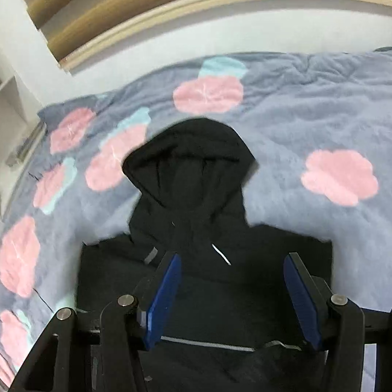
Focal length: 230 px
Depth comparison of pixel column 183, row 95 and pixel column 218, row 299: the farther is pixel column 183, row 95.
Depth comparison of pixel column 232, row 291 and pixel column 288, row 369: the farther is pixel column 232, row 291.
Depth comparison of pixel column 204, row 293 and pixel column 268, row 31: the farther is pixel column 268, row 31.
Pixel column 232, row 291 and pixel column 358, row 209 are 258 mm apart.
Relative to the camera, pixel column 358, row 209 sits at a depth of 312 mm.
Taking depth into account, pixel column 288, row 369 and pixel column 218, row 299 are 162 mm apart.
